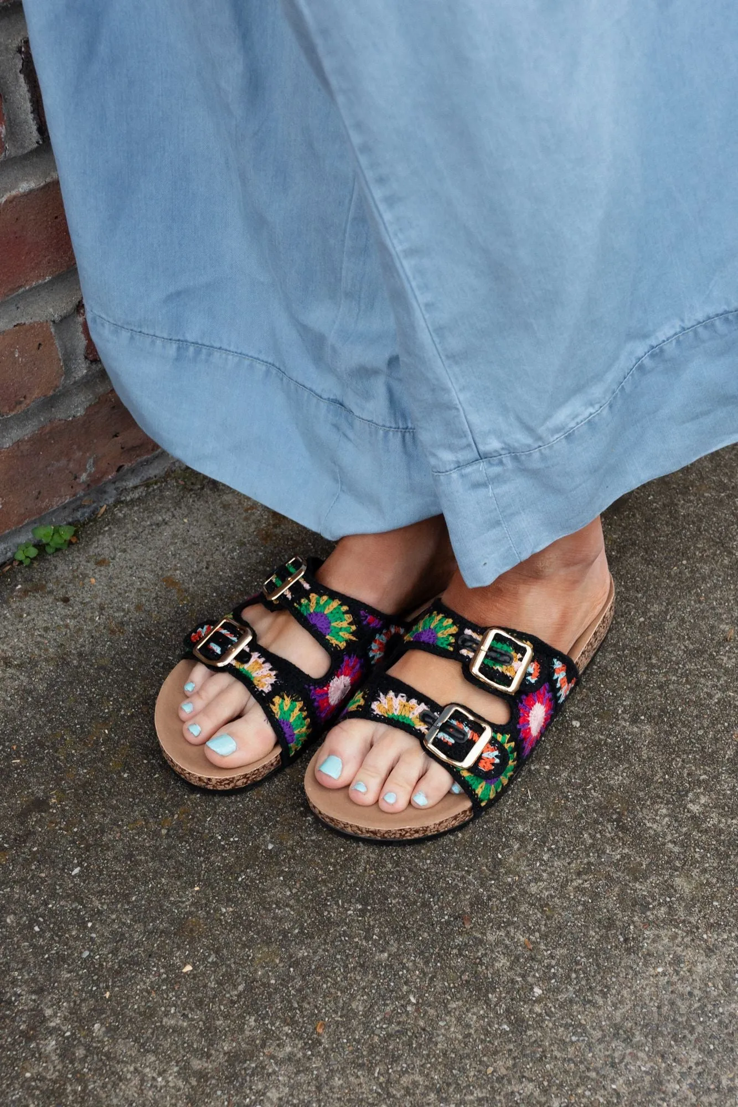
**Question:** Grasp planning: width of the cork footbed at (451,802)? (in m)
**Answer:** The cork footbed at (451,802) is roughly 0.094m across.

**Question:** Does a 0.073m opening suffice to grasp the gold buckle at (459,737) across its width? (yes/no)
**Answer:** Yes.

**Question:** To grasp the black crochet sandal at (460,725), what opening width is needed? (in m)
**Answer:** Measured across, the black crochet sandal at (460,725) comes to 0.103m.

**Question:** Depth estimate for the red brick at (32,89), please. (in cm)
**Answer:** The red brick at (32,89) is at a depth of 87.4cm.

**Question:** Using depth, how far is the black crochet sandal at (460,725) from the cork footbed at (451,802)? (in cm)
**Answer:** Measured in 3D, the distance from the black crochet sandal at (460,725) to the cork footbed at (451,802) is 4.6cm.

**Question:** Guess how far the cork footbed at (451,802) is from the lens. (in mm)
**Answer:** The depth of the cork footbed at (451,802) is 837mm.

